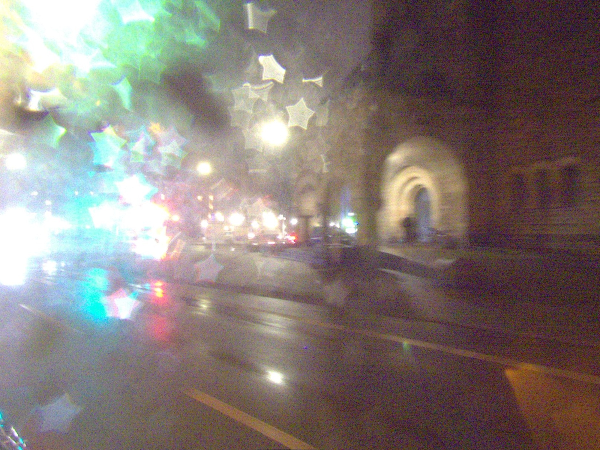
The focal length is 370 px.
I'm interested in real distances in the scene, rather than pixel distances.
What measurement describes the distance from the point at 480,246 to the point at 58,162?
5727cm

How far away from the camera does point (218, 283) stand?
10.5m

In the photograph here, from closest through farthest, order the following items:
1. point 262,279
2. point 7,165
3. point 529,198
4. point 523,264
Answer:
1. point 262,279
2. point 523,264
3. point 529,198
4. point 7,165

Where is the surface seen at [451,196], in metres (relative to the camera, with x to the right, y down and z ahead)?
(7.00, -1.27, 17.59)

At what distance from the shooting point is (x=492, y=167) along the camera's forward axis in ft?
56.9

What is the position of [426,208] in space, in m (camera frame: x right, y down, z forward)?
(6.78, -0.88, 20.41)

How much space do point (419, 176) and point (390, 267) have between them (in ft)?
28.6

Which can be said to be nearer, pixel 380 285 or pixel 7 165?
pixel 380 285

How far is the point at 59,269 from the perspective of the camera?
48.5 feet

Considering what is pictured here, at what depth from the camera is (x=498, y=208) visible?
56.6 feet

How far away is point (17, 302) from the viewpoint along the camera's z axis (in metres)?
7.37

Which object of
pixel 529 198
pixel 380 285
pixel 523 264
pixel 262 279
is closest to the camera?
pixel 380 285

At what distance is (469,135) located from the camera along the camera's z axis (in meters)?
16.8

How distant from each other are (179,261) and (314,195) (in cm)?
772

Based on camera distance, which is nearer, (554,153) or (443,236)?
(554,153)

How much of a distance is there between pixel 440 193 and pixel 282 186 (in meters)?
54.7

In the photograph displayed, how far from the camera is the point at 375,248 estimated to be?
14.0 metres

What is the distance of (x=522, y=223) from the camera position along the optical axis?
53.8 feet

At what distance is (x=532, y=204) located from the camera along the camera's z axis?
1601 cm

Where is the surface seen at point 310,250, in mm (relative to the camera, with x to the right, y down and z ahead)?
(461, 1125, 17188)

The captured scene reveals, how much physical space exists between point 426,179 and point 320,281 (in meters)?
11.9

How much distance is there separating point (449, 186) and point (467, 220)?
72.6 inches

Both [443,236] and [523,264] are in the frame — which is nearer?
[523,264]
